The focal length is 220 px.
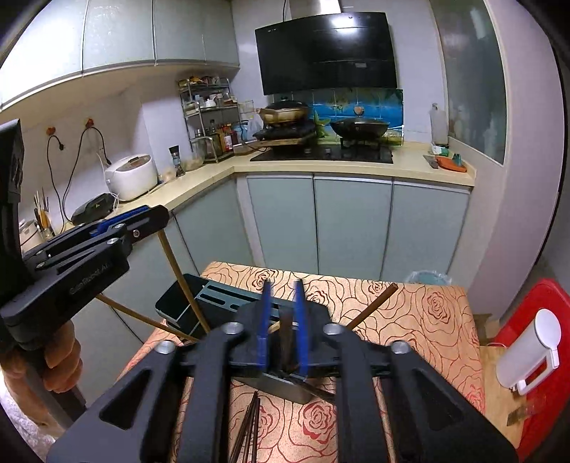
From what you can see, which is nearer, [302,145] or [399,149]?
[399,149]

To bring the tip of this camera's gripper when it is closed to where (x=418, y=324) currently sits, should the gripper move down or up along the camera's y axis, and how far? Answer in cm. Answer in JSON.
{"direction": "down", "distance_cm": 13.5}

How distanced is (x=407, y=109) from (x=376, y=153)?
0.453m

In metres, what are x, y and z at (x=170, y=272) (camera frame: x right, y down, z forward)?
(-0.473, 0.163, 0.824)

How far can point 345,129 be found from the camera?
3.063 ft

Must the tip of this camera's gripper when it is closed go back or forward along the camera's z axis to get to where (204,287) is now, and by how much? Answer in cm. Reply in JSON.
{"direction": "forward", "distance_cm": 14.1}

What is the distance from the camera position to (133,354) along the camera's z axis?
24.61 inches

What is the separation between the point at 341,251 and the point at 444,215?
57.4 cm

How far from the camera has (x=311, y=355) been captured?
0.069m

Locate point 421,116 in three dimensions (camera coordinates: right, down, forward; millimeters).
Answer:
(863, -725, 1019)

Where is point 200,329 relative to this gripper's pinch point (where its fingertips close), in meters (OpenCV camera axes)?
(-0.113, 0.093, 0.133)

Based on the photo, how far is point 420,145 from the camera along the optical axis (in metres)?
1.102

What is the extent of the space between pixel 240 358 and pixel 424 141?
152.1 cm

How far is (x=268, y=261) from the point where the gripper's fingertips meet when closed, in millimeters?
1295

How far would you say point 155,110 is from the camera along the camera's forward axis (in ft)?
3.139

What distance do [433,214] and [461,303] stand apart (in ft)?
2.000

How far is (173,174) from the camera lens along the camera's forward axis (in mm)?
1099

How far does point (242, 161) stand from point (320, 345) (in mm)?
1223

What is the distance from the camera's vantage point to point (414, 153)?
39.87 inches

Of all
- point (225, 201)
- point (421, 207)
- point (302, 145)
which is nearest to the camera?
point (421, 207)

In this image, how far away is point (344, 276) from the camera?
4.008 feet

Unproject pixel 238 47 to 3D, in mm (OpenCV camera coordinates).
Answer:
(-340, -1398, 1183)

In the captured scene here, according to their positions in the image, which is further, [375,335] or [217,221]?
[217,221]

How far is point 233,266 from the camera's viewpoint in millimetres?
560

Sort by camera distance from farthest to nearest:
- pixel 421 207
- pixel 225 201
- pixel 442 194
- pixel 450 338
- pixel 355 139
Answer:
pixel 225 201
pixel 355 139
pixel 421 207
pixel 442 194
pixel 450 338

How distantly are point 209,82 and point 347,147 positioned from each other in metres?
1.003
